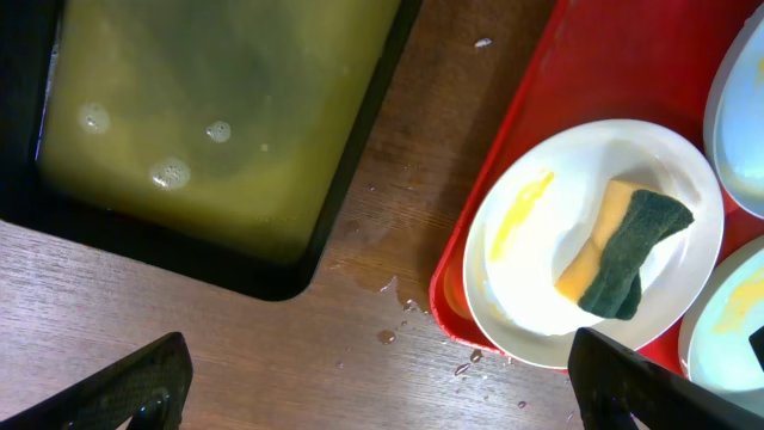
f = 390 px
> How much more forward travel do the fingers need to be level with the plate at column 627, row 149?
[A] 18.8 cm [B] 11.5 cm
[A] 18.8 cm
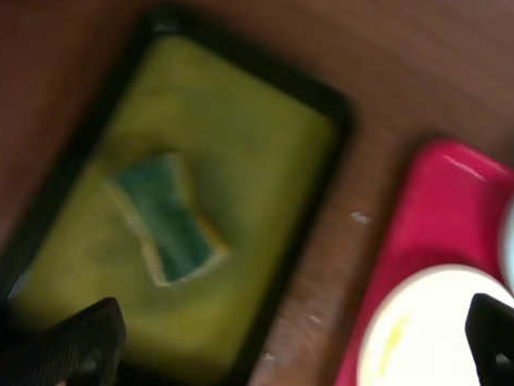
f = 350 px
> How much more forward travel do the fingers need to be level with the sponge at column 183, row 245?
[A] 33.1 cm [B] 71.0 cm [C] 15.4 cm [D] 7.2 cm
[C] 15.4 cm
